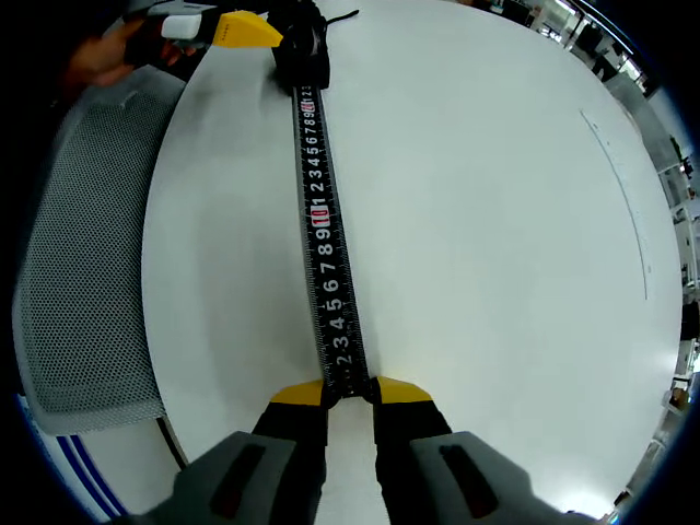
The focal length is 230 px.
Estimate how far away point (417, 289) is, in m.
0.131
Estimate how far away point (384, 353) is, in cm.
12.8
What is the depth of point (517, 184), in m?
0.137
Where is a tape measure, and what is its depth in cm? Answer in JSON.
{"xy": [329, 276], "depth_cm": 12.0}
